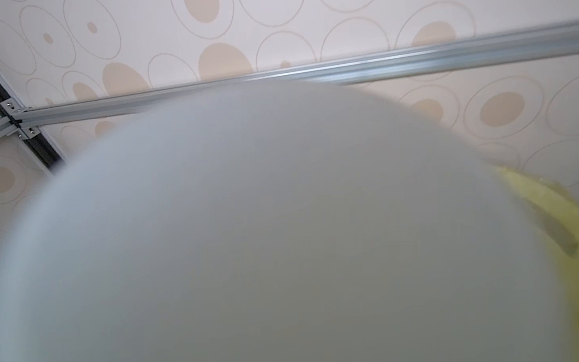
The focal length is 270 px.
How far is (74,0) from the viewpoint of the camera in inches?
17.04

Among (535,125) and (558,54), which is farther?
(535,125)

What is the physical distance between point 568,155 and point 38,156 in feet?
3.681

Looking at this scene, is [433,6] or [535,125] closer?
[433,6]

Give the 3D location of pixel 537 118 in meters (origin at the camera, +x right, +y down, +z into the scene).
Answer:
(0.390, -0.094, 0.423)

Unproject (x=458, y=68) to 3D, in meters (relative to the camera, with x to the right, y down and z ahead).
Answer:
(0.254, -0.160, 0.399)

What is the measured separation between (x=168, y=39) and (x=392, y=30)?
0.365m

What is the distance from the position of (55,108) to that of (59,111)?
0.014 meters

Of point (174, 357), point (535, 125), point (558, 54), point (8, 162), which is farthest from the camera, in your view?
point (8, 162)

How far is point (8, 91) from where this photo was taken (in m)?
0.584

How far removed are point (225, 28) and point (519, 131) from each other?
507 millimetres

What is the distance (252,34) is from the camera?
16.43 inches

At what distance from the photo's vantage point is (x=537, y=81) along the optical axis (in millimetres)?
390

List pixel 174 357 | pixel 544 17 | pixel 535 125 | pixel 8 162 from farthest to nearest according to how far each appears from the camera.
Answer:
pixel 8 162, pixel 535 125, pixel 544 17, pixel 174 357

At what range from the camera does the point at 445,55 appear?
1.216ft

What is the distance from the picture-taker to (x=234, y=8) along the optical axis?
0.397m

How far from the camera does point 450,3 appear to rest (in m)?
0.347

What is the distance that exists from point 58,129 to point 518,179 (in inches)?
36.35

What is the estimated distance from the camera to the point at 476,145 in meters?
0.472

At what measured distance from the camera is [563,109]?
40.7 cm

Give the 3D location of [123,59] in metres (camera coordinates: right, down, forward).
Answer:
(-0.313, -0.217, 0.488)

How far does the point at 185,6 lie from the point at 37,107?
479 mm
